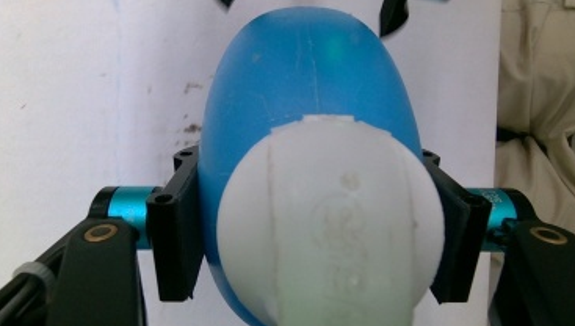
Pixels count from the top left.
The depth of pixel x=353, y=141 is 62 millimetres.
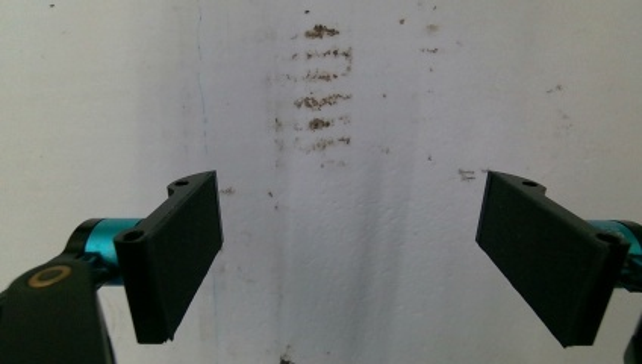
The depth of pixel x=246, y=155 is 173 millimetres.
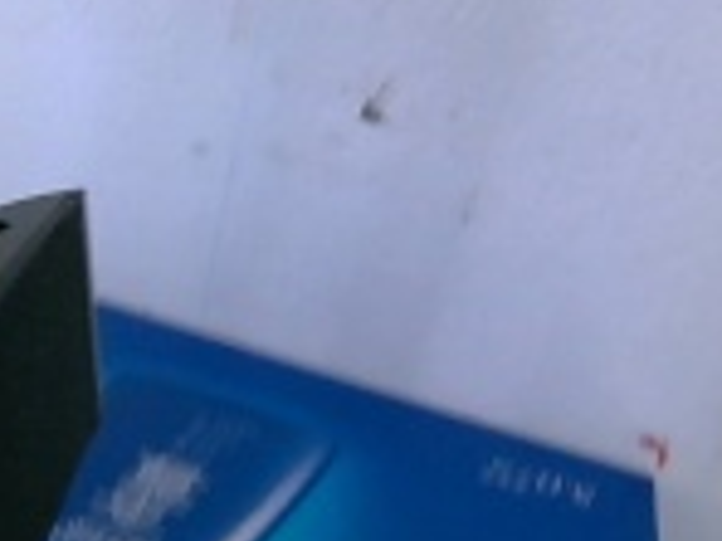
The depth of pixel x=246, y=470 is 281 millimetres.
